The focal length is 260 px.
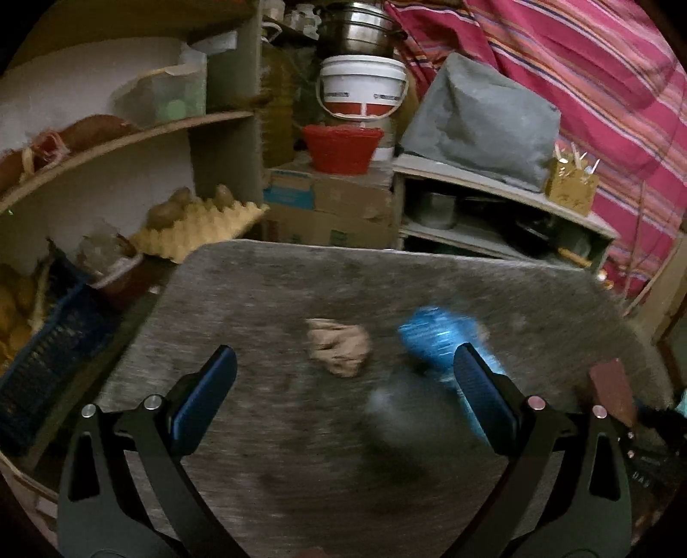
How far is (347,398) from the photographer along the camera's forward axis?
203mm

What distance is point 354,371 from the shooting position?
0.214m

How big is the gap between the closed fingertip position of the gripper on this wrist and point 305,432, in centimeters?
10.3

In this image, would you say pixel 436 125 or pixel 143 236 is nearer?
pixel 143 236

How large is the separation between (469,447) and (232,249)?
1.223 ft

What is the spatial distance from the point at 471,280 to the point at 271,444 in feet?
0.994

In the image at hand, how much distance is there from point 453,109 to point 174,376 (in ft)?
2.938

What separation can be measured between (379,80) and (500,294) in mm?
747

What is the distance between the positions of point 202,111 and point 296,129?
0.420 m

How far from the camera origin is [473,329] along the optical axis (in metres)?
0.183

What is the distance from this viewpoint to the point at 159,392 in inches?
7.15

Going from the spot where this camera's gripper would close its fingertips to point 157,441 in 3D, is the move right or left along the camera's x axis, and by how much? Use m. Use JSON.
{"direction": "left", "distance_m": 0.049}

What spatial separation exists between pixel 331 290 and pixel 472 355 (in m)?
0.220

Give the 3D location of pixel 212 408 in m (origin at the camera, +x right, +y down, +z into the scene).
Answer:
(-0.048, 0.050, 0.080)

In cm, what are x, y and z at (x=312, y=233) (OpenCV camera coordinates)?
(-8.4, -10.9, 71.1)

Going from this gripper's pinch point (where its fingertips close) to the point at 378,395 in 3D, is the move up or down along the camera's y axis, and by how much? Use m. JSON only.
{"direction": "down", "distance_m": 0.068}

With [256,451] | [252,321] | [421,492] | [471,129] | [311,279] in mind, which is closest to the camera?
[421,492]

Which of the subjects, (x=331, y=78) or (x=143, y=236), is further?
(x=331, y=78)

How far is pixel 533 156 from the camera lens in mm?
570

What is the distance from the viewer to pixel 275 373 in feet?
0.716

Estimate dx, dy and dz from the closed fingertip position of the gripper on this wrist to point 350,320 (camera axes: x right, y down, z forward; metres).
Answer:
(0.007, 0.014, 0.143)

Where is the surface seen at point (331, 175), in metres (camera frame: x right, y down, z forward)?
(-0.032, -0.249, 0.644)

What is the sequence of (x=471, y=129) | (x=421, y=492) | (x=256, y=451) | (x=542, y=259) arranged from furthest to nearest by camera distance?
1. (x=542, y=259)
2. (x=471, y=129)
3. (x=256, y=451)
4. (x=421, y=492)

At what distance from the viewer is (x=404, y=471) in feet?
0.493

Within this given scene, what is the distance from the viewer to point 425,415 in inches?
7.46

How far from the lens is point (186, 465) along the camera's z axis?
0.135m

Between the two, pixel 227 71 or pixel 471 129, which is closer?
pixel 227 71
